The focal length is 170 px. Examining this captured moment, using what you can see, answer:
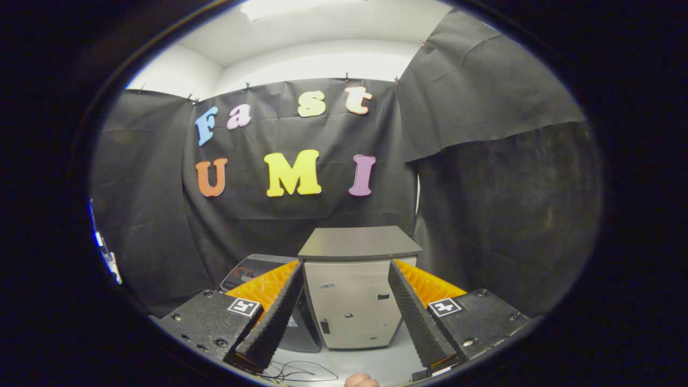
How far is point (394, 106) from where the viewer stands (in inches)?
35.77

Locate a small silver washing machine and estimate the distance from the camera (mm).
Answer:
[349, 312], 460 mm

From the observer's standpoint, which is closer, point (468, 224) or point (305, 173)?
point (468, 224)

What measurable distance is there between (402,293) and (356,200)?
32.66 inches

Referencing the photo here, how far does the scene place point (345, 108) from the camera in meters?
0.87

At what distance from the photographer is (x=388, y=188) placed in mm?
951

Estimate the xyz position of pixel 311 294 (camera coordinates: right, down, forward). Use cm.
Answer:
(-12.0, 36.3, 45.9)

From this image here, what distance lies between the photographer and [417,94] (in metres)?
0.69

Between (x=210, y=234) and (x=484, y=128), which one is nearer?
(x=484, y=128)

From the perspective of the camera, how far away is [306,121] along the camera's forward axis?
849 mm

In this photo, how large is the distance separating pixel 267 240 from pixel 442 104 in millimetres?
1168

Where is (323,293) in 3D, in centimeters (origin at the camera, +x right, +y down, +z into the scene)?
(-7.8, 34.7, 45.2)

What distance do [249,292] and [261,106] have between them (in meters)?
1.09

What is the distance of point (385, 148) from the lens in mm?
938

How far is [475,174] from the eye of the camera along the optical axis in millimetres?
517

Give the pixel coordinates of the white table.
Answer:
(376, 359)

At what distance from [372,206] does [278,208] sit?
0.51 meters

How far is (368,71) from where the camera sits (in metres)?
0.80

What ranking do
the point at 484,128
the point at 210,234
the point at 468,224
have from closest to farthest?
the point at 484,128
the point at 468,224
the point at 210,234
